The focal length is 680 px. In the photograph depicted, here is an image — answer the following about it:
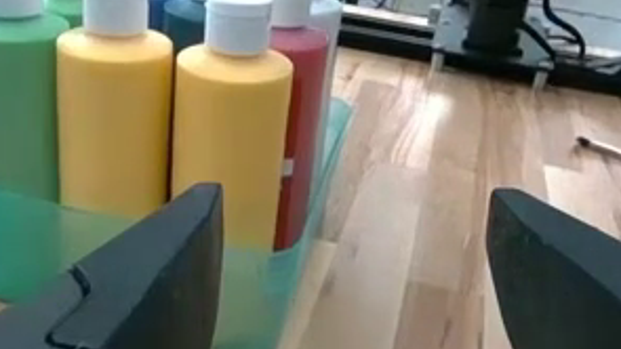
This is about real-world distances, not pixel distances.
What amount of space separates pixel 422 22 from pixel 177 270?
0.796 metres

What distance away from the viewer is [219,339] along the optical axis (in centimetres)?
33.2

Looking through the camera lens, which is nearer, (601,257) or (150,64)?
(601,257)

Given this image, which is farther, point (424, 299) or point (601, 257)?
point (424, 299)

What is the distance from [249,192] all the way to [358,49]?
0.542 meters

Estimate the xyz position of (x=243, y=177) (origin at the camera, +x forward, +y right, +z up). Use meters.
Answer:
(0.291, -0.029, -0.001)

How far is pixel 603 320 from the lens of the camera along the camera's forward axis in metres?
0.076

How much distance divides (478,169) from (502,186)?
0.092ft

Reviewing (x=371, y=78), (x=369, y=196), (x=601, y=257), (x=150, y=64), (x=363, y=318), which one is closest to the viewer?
(x=601, y=257)

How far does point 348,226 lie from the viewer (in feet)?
1.514

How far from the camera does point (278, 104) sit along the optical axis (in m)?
0.286

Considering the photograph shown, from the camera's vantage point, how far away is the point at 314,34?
33.5 centimetres

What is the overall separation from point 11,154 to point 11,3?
0.227 feet

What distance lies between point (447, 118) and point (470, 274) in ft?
0.798

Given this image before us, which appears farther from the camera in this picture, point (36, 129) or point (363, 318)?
point (363, 318)

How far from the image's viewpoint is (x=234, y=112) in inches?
10.78

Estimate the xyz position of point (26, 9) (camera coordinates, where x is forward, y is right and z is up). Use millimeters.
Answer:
(290, -124, 72)

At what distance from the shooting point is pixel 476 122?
64.5cm

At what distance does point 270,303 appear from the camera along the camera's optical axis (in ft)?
1.058

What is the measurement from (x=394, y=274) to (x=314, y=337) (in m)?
0.079

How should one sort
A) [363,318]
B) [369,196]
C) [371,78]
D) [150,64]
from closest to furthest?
[150,64], [363,318], [369,196], [371,78]

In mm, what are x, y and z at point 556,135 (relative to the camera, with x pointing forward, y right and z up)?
(635, 229, 37)

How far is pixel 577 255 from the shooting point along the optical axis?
0.082 metres
